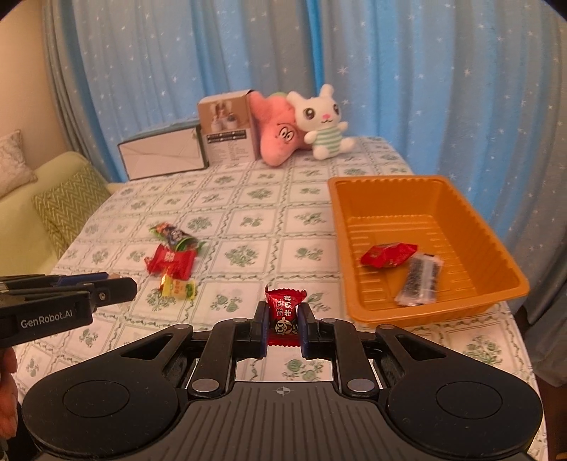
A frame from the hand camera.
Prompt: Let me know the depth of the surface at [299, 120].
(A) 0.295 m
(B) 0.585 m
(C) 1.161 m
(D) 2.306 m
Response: B

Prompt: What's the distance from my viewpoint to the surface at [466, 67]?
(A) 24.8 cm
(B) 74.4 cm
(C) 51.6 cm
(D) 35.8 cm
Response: C

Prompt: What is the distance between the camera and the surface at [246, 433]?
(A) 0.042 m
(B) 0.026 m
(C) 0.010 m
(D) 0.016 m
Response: A

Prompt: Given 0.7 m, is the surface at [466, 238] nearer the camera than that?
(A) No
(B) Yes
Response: B

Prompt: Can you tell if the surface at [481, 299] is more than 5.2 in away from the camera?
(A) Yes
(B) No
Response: A

